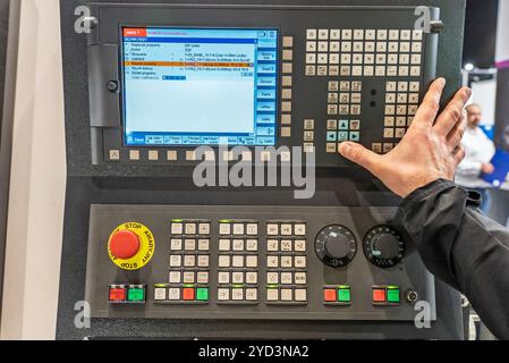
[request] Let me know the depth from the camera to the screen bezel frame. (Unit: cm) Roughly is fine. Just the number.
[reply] 88
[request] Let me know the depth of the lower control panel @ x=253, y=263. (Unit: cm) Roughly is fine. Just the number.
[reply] 89
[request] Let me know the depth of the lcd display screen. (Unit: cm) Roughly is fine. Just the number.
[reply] 88
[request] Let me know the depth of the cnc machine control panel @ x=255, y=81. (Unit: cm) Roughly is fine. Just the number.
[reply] 89
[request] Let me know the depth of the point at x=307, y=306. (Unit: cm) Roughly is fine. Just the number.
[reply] 89
